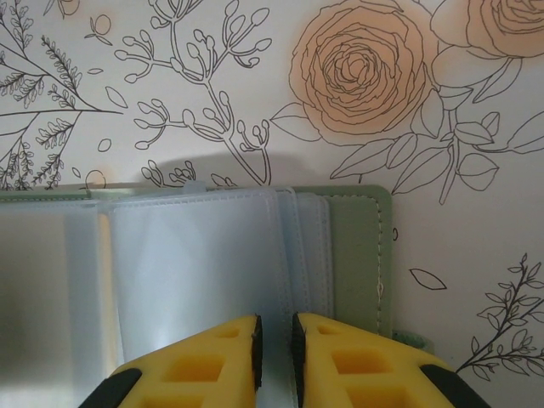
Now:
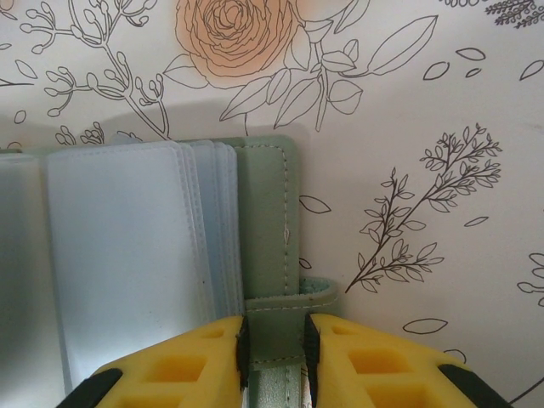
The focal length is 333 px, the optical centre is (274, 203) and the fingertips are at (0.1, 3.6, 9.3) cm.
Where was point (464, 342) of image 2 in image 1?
out of view
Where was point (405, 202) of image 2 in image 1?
[533, 291]
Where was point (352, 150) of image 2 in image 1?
[478, 229]
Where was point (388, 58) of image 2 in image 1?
[534, 136]
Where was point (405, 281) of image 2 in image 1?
[525, 374]
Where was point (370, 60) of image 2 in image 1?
[511, 137]
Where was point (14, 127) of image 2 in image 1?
[96, 154]
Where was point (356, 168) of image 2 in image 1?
[481, 249]
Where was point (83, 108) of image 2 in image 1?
[175, 145]
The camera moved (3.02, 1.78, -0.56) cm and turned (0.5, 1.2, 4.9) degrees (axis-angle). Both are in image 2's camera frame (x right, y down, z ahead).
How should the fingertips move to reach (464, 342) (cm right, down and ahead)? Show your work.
Match in image 1: out of view, so can't triangulate
Depth by eye ≈ 8.8 cm
Right of the camera = (x - centre x) · depth / focal length = (464 - 274) · 8.8 / 333 = 5.0 cm
Down from the camera = (y - centre y) · depth / focal length = (342 - 203) · 8.8 / 333 = 3.7 cm
Offset = (right, down, depth) - fingertips = (5.0, 3.7, 8.8) - (0.1, 3.6, 9.3) = (4.9, 0.1, -0.5) cm
Between the fingers? maybe
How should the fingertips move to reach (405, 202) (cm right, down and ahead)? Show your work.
Match in image 1: (533, 291)
Lens distortion: small
Corrected for the turn = (533, 291) rotated by (-0.5, -1.2, -4.9) degrees = (529, 271)
Parallax in x = 529 - 405 = 124 px
Pixels from centre = 529 - 274 = 255 px
Depth = (focal length · move right - pixels from centre · move ahead) / parallax = (333 · 3.02 - 255 · (-0.56)) / 124 = (1005.66 - (-142.8)) / 124 = 1148.46 / 124 = 9.3 cm
Right of the camera = (x - centre x) · depth / focal length = (405 - 274) · 9.3 / 333 = 3.7 cm
Down from the camera = (y - centre y) · depth / focal length = (202 - 203) · 9.3 / 333 = 0.0 cm
Offset = (right, down, depth) - fingertips = (3.7, 0.0, 9.3) - (0.1, 3.6, 9.3) = (3.6, -3.6, 0.0) cm
Between the fingers? no
